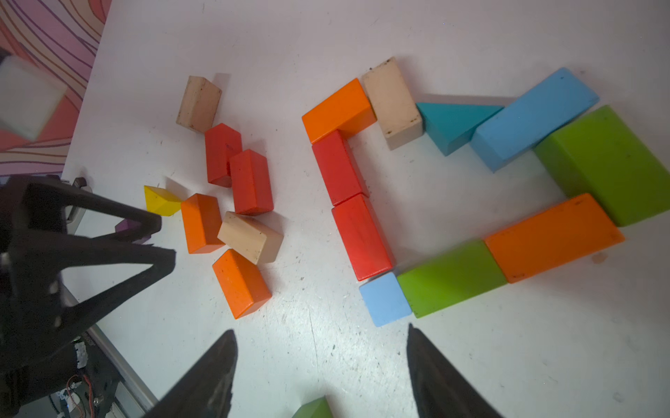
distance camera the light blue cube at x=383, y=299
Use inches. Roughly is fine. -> 7 inches
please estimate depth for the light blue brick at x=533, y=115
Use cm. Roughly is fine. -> 15 centimetres
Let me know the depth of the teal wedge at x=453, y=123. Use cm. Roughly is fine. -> 17 centimetres
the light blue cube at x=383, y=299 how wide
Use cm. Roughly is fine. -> 3 centimetres
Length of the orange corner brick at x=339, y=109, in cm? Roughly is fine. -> 6 centimetres
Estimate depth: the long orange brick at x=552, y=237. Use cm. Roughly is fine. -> 15 centimetres
